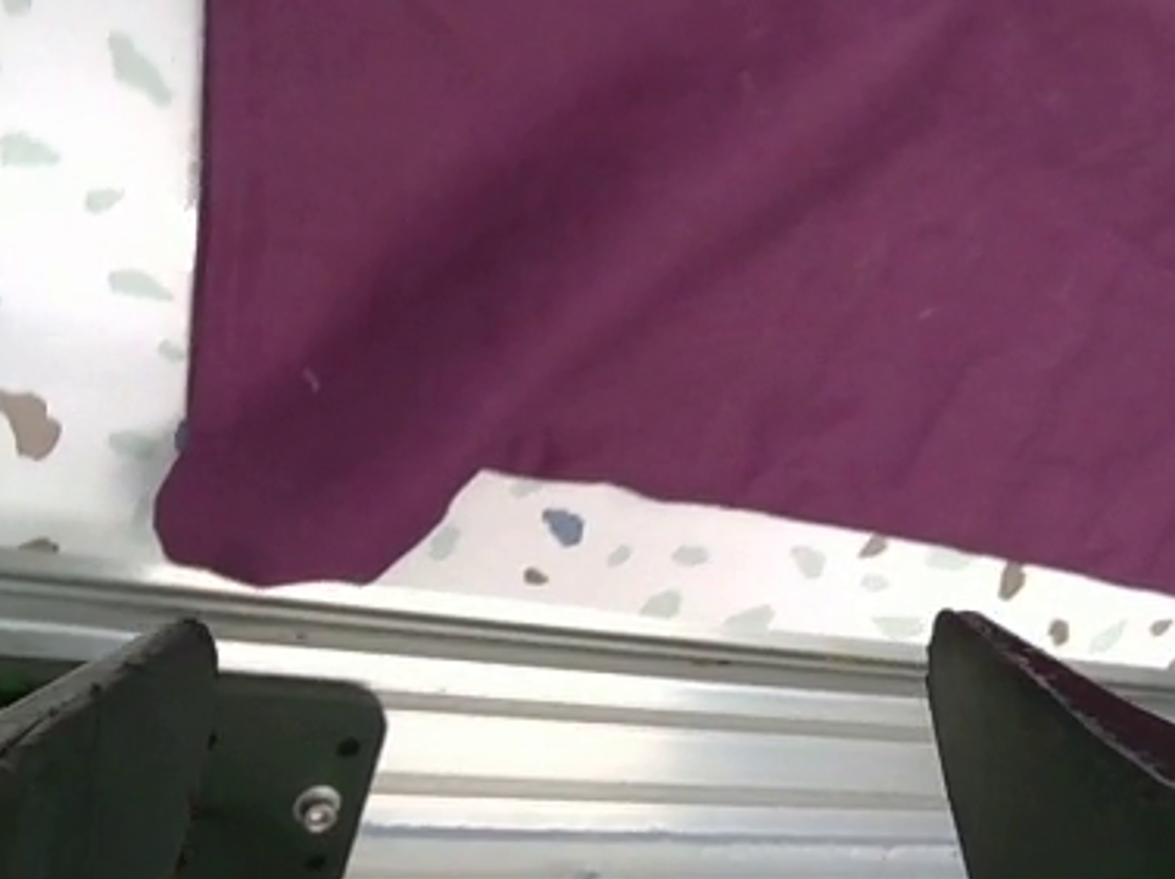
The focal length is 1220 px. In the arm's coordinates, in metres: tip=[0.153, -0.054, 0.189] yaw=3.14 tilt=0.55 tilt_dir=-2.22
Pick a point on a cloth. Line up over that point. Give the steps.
Cloth: at (892, 98)
Where the gripper would land: (349, 246)
Gap right in the picture ≈ 0.154 m
Gap up in the picture ≈ 0.029 m
Picture right, in the arm's axes = (cos(yaw), sin(yaw)) = (cos(3.14), sin(3.14)) = (-1.000, 0.002)
Picture up, in the arm's axes = (-sin(yaw), cos(yaw)) = (-0.002, -1.000)
Move = gap right * picture right + gap up * picture up = 0.154 * (-1.000, 0.002) + 0.029 * (-0.002, -1.000) = (-0.154, -0.029) m
Goal = tip + move = (0.153, -0.054) + (-0.154, -0.029) = (-0.001, -0.083) m
Length of the move = sqrt((-0.154)^2 + (-0.029)^2) = 0.157 m
Already lined up (within 0.02 m)? 0.157 >= 0.02, so no
